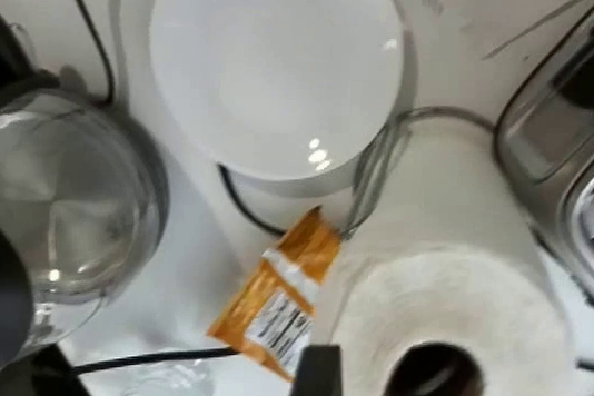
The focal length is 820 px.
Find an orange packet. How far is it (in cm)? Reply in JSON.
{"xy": [263, 325], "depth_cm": 63.1}
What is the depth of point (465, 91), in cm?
57.3
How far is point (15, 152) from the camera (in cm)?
52.6
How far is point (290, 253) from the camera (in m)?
0.61
